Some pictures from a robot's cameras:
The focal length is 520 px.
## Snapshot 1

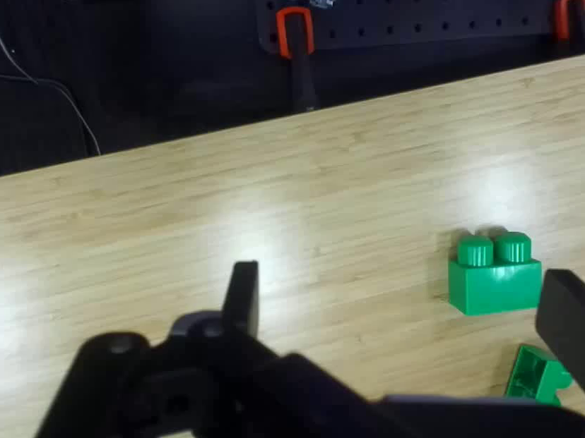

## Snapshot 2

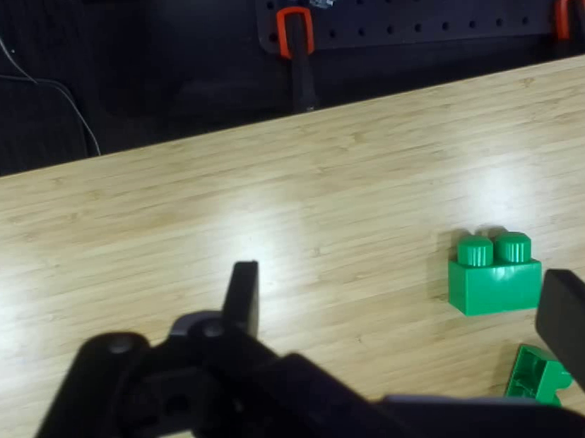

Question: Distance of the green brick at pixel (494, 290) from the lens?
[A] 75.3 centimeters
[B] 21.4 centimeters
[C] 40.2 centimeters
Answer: C

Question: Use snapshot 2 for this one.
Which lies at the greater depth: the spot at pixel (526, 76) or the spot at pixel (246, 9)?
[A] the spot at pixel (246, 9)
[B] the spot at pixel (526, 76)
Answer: A

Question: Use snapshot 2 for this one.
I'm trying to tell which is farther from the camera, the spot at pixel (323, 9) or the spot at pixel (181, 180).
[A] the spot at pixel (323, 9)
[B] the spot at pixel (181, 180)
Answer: A

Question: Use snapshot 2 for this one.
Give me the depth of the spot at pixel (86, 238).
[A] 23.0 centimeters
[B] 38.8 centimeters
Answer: B

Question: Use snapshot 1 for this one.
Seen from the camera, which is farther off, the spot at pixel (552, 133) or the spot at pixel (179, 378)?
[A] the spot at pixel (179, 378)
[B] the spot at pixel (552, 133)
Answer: B

